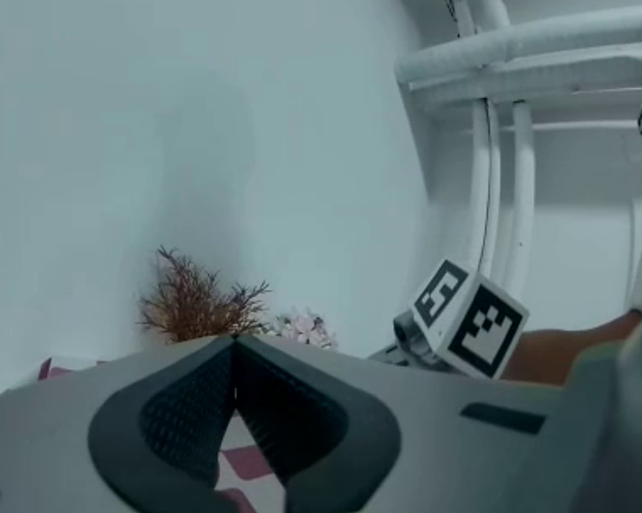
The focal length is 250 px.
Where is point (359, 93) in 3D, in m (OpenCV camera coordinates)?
(0.170, -0.577, 0.846)

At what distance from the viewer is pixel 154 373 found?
0.07 meters

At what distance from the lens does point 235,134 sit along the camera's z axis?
0.51 meters

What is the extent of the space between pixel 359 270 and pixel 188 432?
0.93 m

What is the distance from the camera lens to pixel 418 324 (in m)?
0.23

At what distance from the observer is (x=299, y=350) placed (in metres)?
0.10

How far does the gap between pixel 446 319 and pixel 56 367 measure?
0.58 meters

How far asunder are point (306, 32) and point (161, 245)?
0.76 metres

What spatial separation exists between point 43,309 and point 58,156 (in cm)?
28.7

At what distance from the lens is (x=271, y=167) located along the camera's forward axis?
0.60 m

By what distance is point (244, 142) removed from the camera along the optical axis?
20.88 inches

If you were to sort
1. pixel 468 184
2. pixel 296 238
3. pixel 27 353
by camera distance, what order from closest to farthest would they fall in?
1. pixel 27 353
2. pixel 296 238
3. pixel 468 184

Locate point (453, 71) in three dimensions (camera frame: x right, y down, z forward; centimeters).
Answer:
(63.8, -75.5, 96.1)

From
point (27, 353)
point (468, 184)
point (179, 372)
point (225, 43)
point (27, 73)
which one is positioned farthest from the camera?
point (468, 184)

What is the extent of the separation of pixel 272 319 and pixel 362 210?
1.640 feet

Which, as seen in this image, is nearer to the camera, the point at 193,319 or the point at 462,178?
the point at 193,319

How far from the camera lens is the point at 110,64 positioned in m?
0.28

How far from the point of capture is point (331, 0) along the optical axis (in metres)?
0.69

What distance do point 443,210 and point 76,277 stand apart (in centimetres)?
160.3

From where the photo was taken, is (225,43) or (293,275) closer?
(225,43)

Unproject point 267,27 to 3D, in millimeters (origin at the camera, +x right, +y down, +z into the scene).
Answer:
(-97, -608, 516)

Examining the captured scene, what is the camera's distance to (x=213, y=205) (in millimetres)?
504
